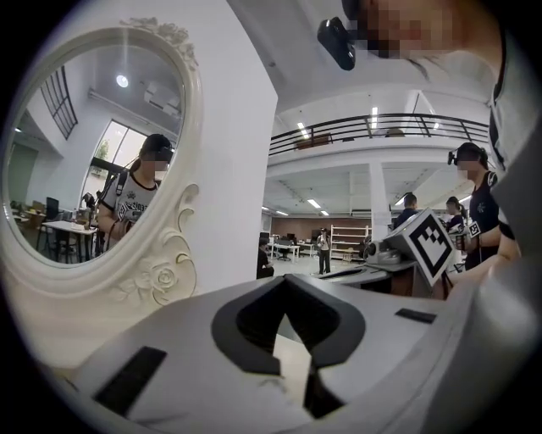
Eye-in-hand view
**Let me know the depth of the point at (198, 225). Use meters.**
Somewhere near 0.337 m.

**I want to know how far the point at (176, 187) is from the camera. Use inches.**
9.5 in from the camera.

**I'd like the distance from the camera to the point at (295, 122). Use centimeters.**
About 309.7 cm.

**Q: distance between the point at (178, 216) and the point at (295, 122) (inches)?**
Somewhere around 155.2 in.

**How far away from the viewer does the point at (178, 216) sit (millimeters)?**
254 mm or so.

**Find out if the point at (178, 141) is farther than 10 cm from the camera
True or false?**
true

